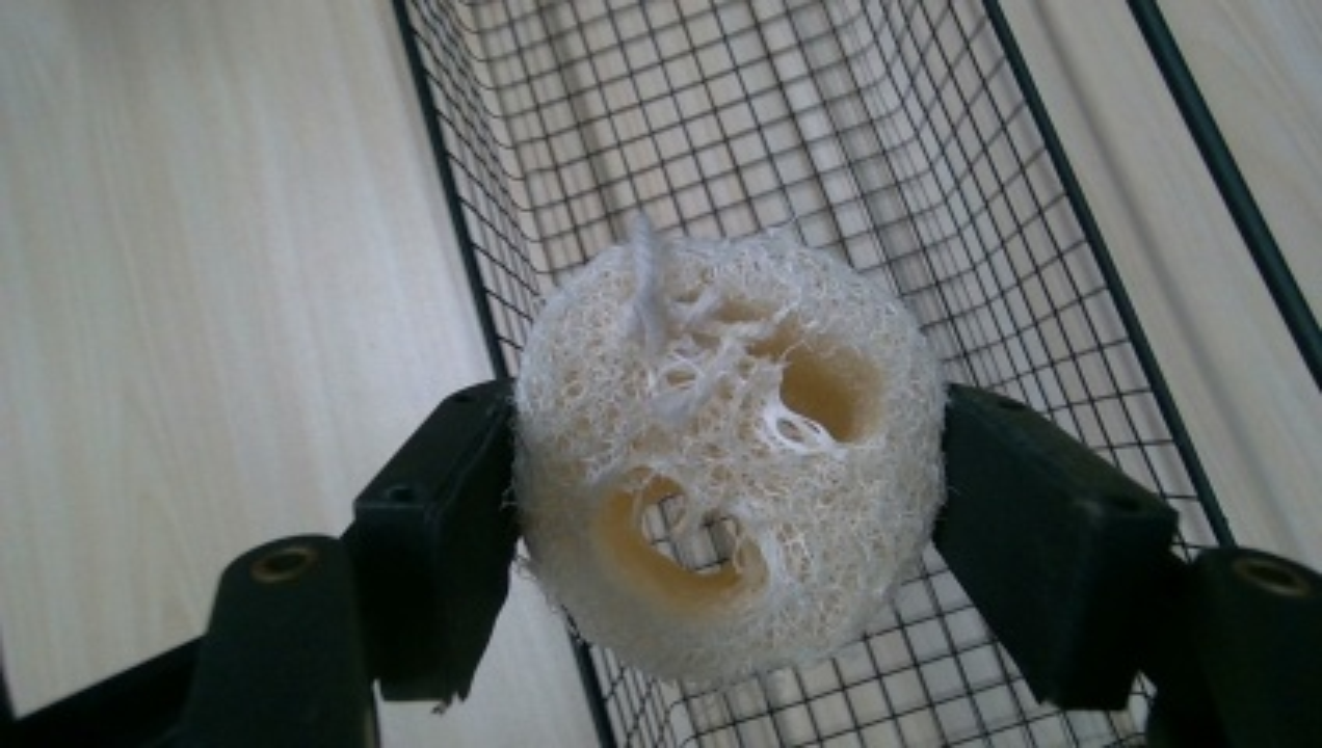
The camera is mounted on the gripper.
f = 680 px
I'm curious how wide the loofah at pixel (731, 394) is. Give it in centimeters. Leave out the unit.
Answer: 5.2
I want to know how far the loofah at pixel (731, 394) is from the camera. Give it in centimeters. Leave out the unit.
Answer: 7.6
How far into the scene is the basket at pixel (837, 119), counting from the camera? Give it in centimeters. Leave out the unit.
Answer: 24.9
